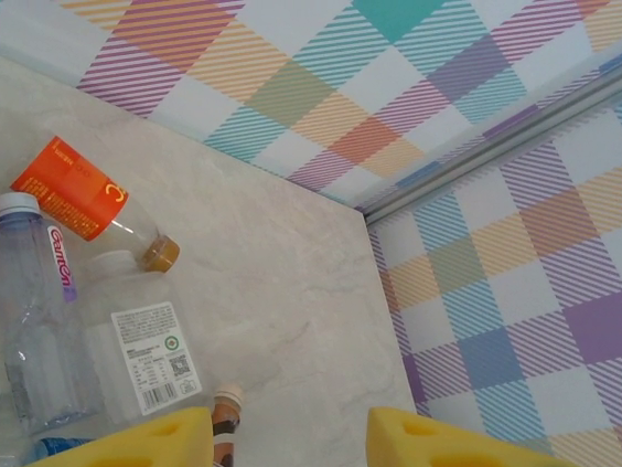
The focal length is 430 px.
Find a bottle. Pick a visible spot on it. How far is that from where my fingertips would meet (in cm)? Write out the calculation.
Where the fingertips would meet: at (289, 430), depth ≈ 9.3 cm
Bottle: at (53, 380), depth ≈ 30.2 cm
Ahead = object depth − fingertip depth = 30.2 − 9.3 = 20.9 cm
Right of the fingertips ≈ -16.4 cm
Down from the fingertips ≈ 4.5 cm
Distance = √(ahead² + right² + down²) = √(20.9² + (-16.4)² + 4.5²) = 26.9 cm
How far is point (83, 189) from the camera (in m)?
0.36
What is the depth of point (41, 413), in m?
0.29
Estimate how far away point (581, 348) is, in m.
0.65
